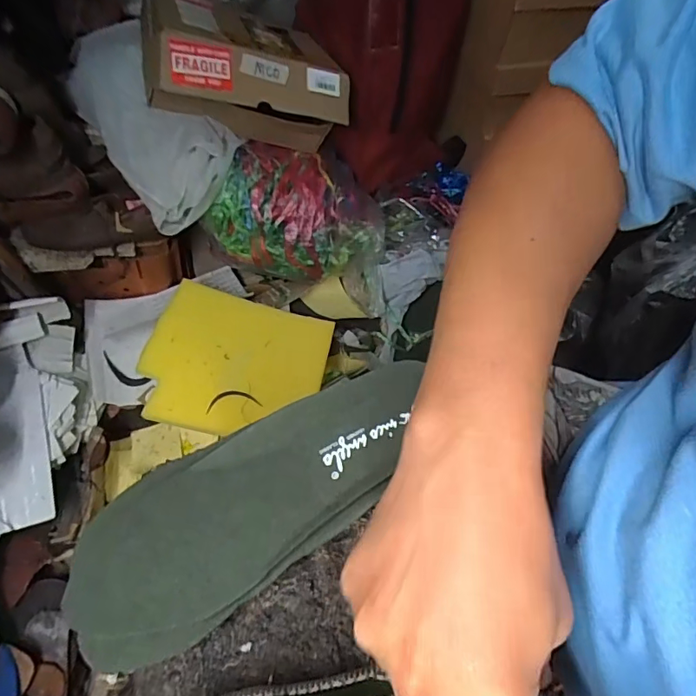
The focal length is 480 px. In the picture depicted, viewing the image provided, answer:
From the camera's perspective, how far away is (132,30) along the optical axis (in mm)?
710

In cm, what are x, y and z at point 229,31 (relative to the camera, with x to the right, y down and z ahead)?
(-16.2, -43.2, 66.2)

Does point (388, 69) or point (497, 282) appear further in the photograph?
point (388, 69)

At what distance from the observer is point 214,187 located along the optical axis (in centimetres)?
72.0

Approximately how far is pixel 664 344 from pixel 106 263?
88.1cm

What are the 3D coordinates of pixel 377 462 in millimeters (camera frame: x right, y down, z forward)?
(19, 75, 315)

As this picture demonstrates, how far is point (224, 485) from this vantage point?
0.316 metres

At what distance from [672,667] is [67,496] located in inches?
29.00

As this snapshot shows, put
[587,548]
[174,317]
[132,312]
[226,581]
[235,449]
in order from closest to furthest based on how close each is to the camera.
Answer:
[587,548] → [226,581] → [235,449] → [174,317] → [132,312]

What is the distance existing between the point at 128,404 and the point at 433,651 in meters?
0.725

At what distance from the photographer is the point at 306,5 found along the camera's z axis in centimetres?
85.0

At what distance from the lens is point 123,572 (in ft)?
0.990

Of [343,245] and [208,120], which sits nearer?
[208,120]

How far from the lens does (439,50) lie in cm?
78.6

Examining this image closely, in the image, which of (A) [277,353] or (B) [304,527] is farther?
(A) [277,353]

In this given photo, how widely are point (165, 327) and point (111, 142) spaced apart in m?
0.275

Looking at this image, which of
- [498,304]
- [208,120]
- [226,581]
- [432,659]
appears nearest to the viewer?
[432,659]

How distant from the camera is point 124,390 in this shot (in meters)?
0.791

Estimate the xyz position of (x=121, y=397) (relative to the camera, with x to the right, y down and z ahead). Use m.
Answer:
(-0.367, 0.081, 0.782)

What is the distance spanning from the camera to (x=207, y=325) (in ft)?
2.535

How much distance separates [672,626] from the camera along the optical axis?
20.1 centimetres

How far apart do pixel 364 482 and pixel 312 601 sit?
0.083m

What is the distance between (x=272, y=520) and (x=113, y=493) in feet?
2.033
